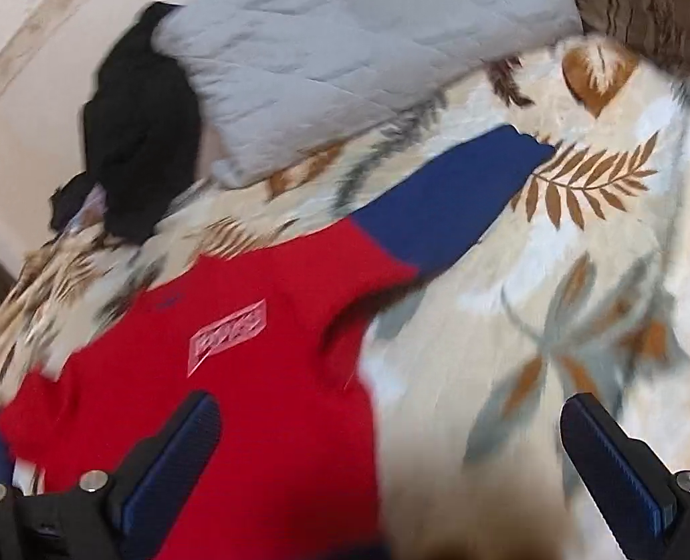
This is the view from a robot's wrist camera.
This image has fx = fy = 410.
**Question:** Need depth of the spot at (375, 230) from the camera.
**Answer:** 35.3 cm

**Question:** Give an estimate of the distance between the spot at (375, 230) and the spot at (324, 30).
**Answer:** 31.4 cm

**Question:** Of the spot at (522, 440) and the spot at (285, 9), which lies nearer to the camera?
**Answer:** the spot at (522, 440)

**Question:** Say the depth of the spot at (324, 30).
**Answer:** 47.0 cm

